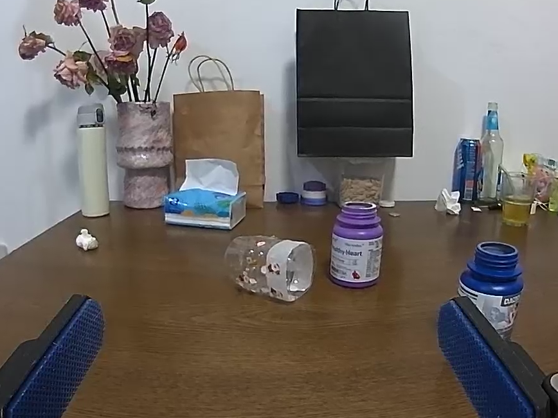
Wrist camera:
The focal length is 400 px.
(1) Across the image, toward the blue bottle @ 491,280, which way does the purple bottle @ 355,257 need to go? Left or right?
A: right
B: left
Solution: A
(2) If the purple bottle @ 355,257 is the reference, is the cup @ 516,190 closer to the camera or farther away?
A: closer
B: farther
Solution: B
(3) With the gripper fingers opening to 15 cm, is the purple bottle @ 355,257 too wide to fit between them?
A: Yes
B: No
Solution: B
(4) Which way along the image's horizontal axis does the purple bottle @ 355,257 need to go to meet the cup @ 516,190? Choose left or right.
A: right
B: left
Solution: A
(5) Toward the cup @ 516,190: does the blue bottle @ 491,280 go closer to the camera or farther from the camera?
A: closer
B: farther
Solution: B
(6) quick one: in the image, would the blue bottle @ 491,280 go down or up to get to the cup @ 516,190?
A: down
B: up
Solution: B
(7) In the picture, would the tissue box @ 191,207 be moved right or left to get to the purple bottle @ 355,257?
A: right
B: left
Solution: A
